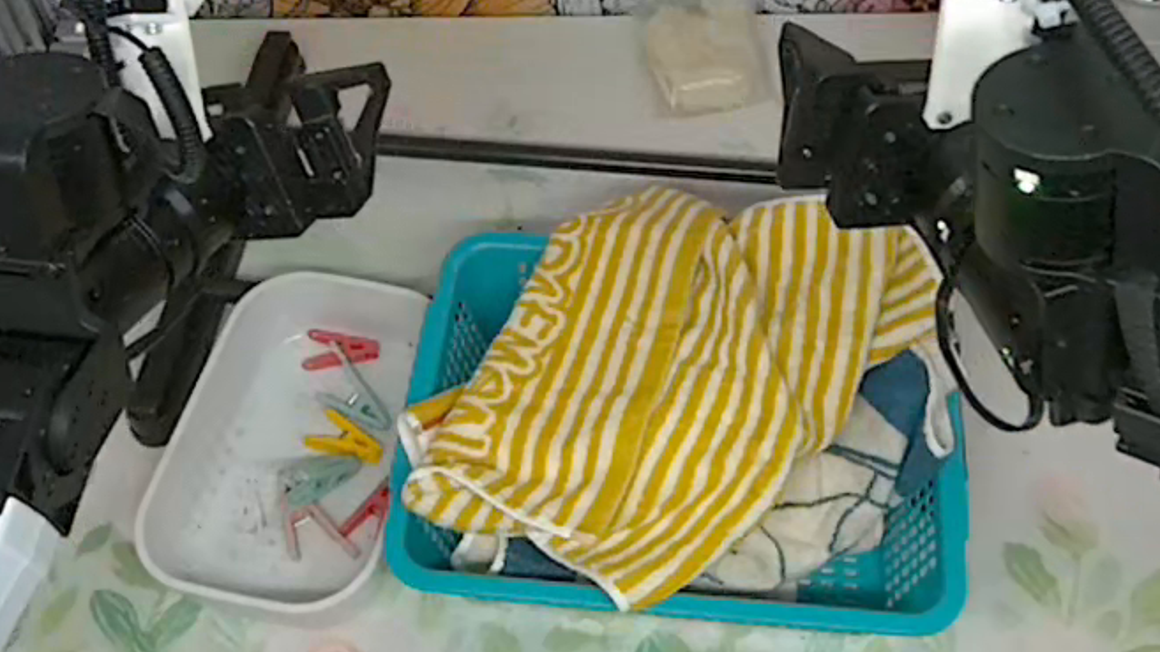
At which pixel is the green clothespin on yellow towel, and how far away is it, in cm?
(301, 483), 92.7 cm
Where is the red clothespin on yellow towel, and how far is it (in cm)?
(362, 523), 91.9 cm
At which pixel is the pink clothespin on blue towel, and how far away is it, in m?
(315, 511), 0.921 m
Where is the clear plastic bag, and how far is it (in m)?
(701, 43), 1.230 m
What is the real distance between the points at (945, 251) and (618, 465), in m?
0.359
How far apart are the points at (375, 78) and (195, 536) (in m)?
0.428
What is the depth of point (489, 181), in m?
1.124
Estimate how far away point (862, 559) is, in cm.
90.7
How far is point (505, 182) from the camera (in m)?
1.123
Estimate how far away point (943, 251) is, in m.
0.512
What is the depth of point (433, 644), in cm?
87.3
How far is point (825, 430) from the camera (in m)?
0.839
